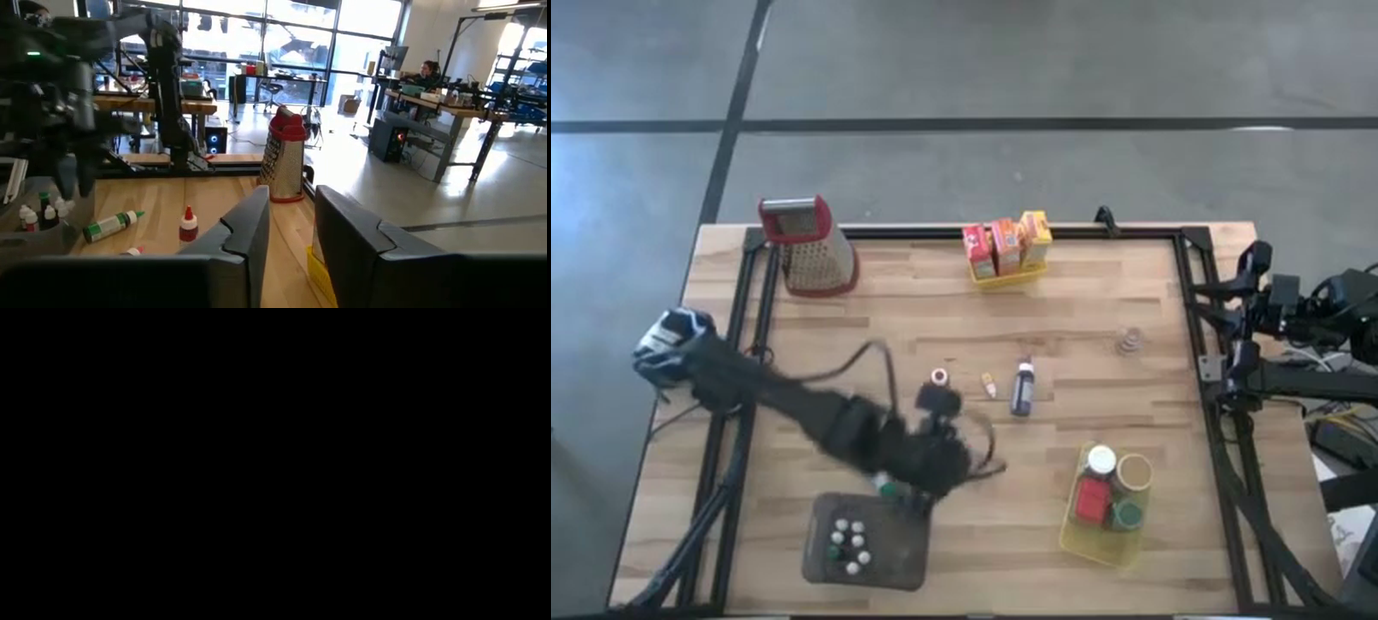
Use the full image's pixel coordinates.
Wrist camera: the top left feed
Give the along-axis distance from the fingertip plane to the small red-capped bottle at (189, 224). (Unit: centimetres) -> 31.6 cm
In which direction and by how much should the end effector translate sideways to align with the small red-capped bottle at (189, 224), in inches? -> Left 6.1 in
